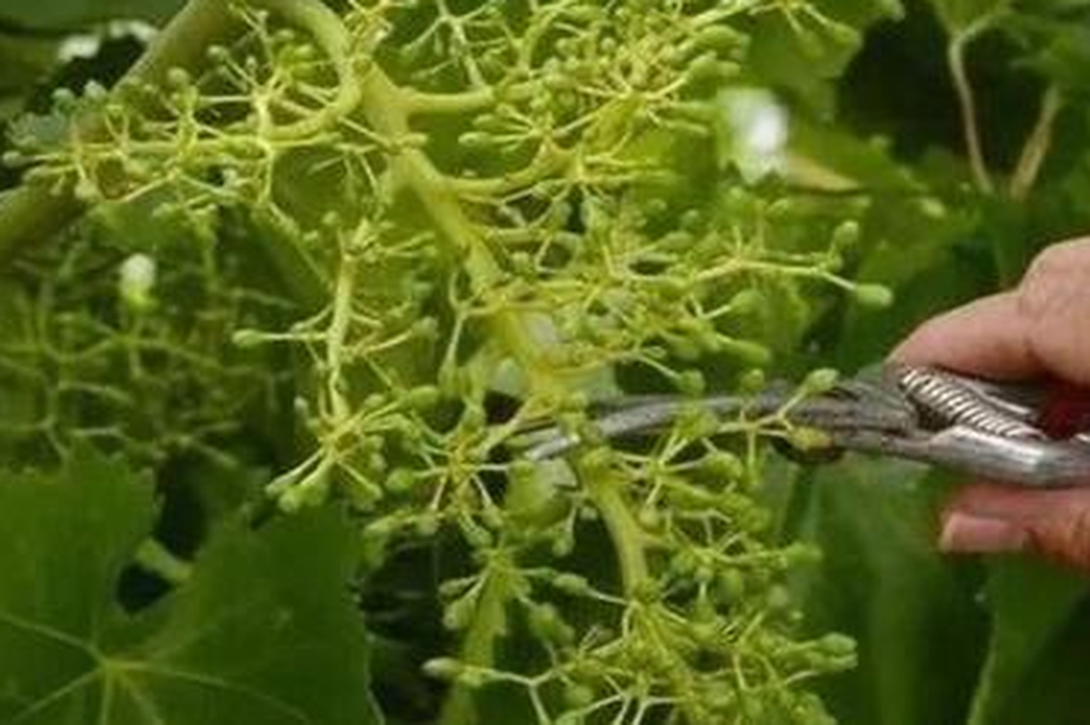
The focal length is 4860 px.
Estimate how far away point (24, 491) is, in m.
0.88
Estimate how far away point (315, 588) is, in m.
0.87
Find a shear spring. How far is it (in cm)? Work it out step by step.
Location: (962, 403)
Edges: (900, 377), (1044, 438)
Size in the image = √((1044 - 900)² + (438 - 377)²) = 156 px
Physical size ≈ 2.7 cm
Depth = focal length · physical size / size in the image = 4860 · 2.7 / 156 = 84.1 cm
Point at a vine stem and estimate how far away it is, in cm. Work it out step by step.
Location: (968, 110)
Edges: (956, 36), (985, 192)
Size in the image = √((985 - 956)² + (192 - 36)²) = 159 px
Physical size ≈ 3.6 cm
Depth = focal length · physical size / size in the image = 4860 · 3.6 / 159 = 110.0 cm
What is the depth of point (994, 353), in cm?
85.8
